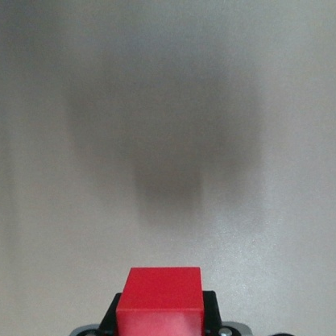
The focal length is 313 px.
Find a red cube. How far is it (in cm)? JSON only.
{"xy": [163, 331], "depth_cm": 12.6}
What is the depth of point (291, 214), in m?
0.24
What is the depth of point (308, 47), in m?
0.22
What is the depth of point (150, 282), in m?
0.14
